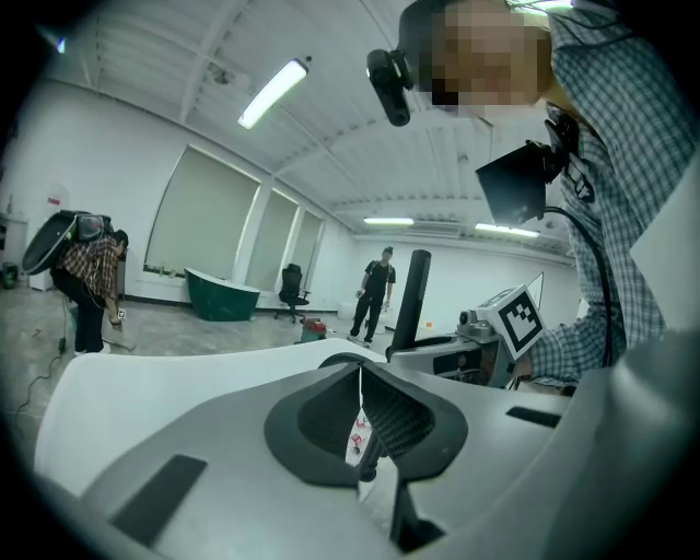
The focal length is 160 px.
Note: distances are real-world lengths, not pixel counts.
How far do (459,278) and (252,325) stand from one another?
4805 millimetres

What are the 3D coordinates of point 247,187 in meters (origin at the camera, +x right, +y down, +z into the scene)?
(-2.277, -1.960, 2.916)

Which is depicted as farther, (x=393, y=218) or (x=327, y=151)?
(x=393, y=218)

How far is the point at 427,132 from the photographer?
1668 millimetres

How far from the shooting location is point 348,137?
190.5cm

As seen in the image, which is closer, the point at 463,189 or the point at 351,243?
the point at 463,189

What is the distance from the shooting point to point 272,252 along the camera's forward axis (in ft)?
12.034

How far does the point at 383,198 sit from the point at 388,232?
1.438 metres

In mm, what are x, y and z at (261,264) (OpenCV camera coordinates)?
(-2117, -333, 3505)

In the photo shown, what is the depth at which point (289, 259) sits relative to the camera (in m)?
4.002

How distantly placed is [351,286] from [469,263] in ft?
11.873

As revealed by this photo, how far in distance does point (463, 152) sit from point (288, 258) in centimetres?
412.9

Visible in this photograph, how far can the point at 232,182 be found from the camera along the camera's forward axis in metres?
2.612

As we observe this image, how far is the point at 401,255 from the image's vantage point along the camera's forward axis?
4.778 meters

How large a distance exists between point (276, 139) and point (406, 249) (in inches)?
164.05

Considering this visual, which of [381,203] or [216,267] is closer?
[216,267]

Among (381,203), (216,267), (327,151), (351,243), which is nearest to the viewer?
(327,151)

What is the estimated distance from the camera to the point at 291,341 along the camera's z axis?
8.029 ft

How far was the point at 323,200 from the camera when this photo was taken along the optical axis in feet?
13.592

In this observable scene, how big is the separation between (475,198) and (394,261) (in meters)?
2.753

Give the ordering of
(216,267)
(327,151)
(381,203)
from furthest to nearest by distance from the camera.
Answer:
(381,203)
(216,267)
(327,151)

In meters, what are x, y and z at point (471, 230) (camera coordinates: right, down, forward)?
(3.002, -1.229, 3.571)

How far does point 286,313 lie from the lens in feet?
13.103
